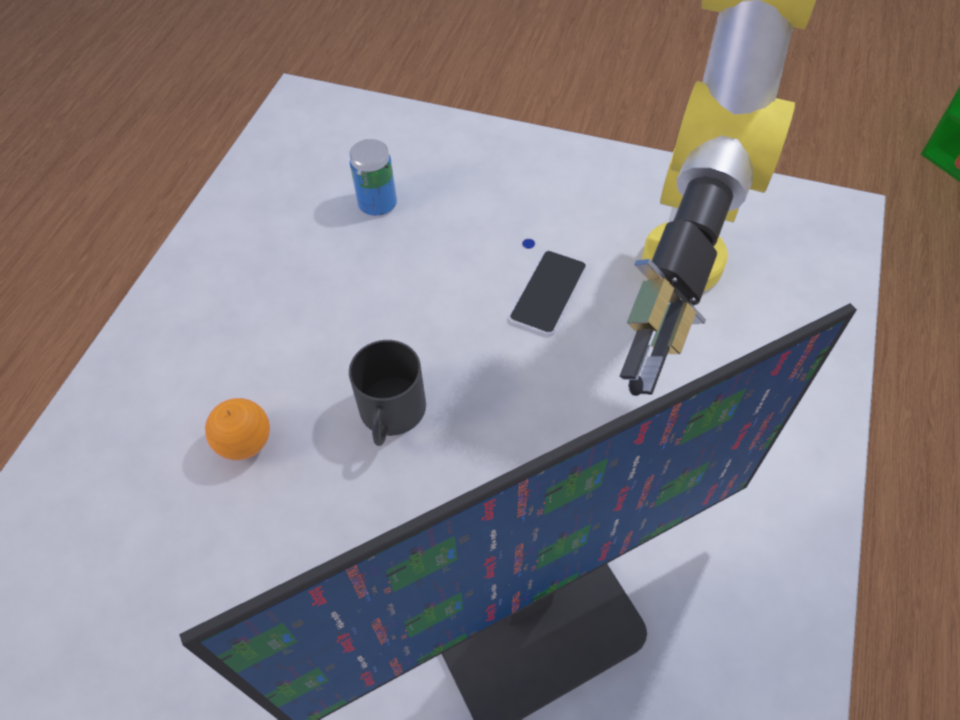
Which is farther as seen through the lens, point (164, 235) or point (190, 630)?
point (164, 235)

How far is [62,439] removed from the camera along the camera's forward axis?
1071 mm

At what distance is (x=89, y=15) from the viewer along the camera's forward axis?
2.887 metres

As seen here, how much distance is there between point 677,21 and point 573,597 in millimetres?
2440

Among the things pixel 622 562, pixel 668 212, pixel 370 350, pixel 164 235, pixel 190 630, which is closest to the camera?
pixel 190 630

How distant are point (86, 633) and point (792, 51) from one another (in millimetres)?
2689

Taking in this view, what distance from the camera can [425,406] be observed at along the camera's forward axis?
3.543ft

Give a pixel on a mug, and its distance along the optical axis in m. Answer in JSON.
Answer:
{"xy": [388, 379], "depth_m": 1.110}

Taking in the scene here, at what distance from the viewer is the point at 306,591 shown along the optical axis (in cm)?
53.2

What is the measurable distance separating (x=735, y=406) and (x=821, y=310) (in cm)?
57.9

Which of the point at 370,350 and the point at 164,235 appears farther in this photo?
the point at 164,235

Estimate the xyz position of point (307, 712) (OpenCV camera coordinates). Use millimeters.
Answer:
(-160, 327, 749)

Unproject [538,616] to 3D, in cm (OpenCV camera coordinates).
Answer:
(6.7, 29.4, 92.3)

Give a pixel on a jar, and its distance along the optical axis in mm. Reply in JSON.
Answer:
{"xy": [373, 177], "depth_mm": 1208}

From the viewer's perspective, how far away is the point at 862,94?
8.463 feet

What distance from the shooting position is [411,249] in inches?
48.97

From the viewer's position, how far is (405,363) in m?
1.073

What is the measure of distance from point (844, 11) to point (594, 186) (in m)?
2.085

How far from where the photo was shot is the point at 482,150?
1362 mm
